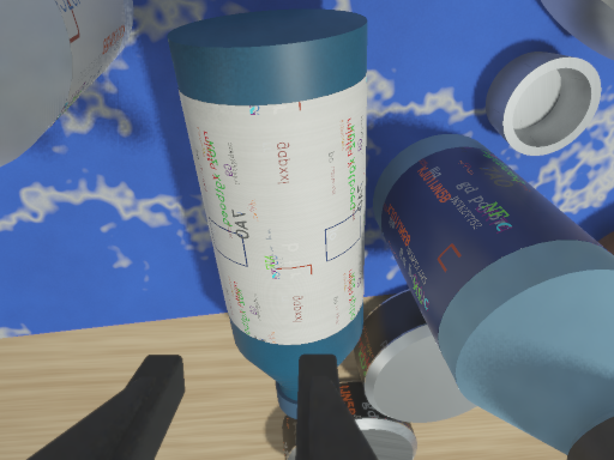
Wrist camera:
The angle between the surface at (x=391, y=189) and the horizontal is 89 degrees.
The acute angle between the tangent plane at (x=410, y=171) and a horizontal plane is 89 degrees.
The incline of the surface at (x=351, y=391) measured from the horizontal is 90 degrees.
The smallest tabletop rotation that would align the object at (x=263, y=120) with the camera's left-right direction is 87 degrees.
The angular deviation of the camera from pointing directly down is 34 degrees.
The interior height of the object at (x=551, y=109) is 17 millimeters.
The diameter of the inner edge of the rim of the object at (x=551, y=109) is 32 millimeters.
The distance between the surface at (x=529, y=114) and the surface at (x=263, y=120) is 135 millimeters.
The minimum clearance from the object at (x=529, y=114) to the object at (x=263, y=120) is 60 millimeters.
